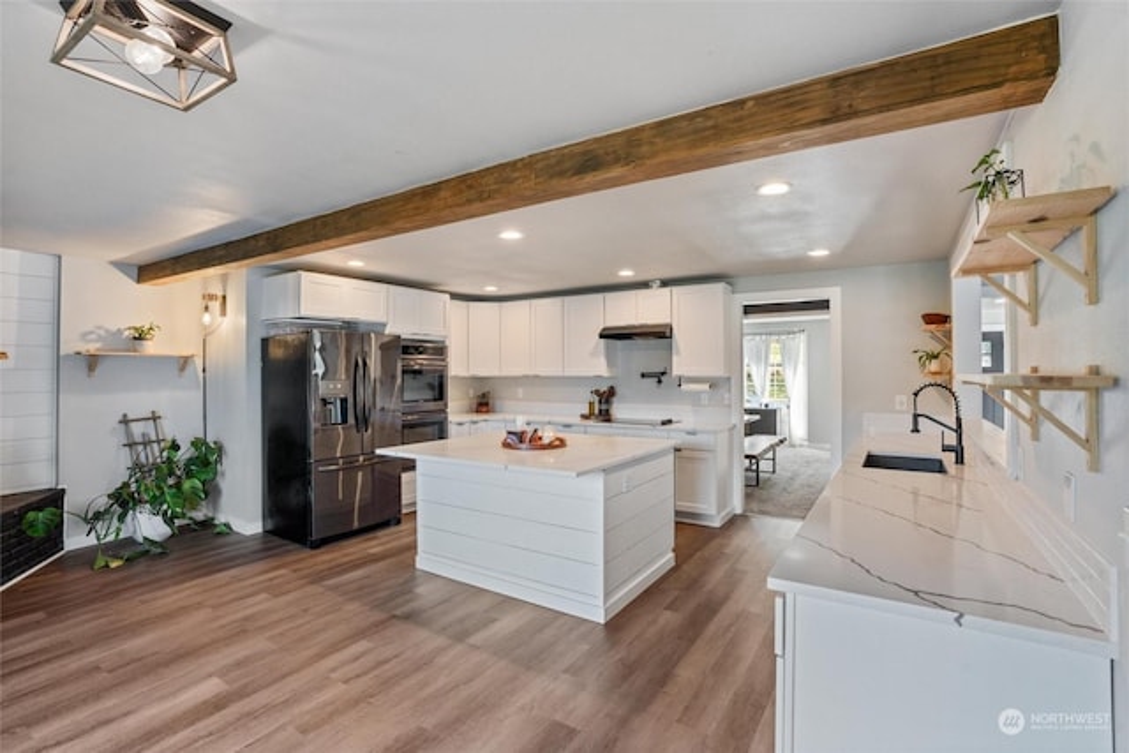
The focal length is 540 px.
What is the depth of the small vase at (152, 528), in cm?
427.0
